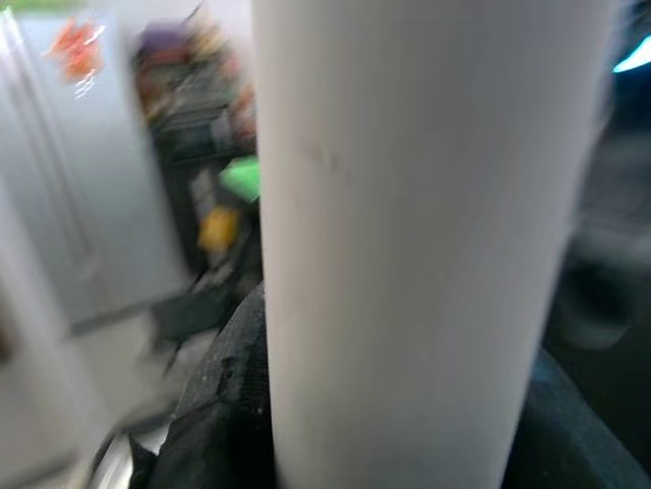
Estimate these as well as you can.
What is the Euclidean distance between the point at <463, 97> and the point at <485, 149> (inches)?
Roughly 0.3 inches.
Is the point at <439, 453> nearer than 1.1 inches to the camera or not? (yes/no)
No.
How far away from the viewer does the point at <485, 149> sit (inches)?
Roughly 2.0 inches.
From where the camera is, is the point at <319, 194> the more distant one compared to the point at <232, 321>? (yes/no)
No.
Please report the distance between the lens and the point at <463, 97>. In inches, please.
Roughly 1.9 inches.
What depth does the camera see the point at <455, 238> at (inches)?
Roughly 2.1 inches.
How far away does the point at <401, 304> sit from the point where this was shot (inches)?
Roughly 2.2 inches.
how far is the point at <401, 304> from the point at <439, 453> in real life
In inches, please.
Roughly 0.8 inches.
